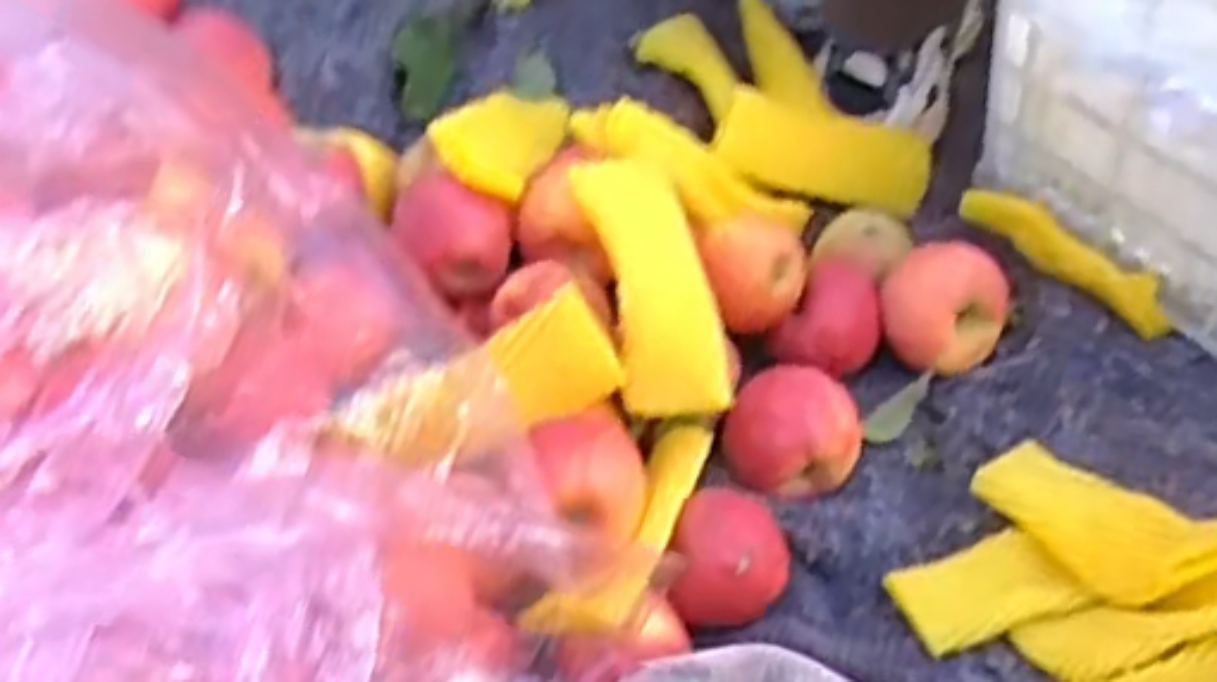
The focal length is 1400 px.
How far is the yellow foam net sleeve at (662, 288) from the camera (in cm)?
80.8
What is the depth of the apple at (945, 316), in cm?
90.4
